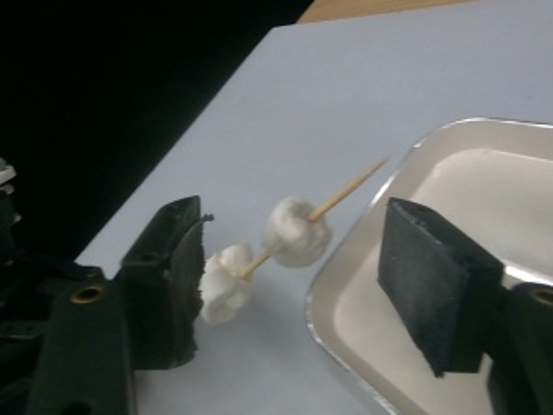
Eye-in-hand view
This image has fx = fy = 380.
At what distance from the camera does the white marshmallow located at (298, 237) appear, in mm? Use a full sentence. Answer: The white marshmallow located at (298, 237) lies at roughly 107 mm from the camera.
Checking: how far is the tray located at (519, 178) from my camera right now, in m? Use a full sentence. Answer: In this image, the depth of the tray located at (519, 178) is roughly 0.189 m.
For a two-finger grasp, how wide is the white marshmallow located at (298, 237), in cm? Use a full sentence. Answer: The width of the white marshmallow located at (298, 237) is 2.0 cm.
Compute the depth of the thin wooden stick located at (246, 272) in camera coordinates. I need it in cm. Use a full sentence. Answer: The range from the camera to the thin wooden stick located at (246, 272) is 12.9 cm.
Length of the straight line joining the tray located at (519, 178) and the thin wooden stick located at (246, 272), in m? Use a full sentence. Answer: The Euclidean distance from the tray located at (519, 178) to the thin wooden stick located at (246, 272) measures 0.154 m.
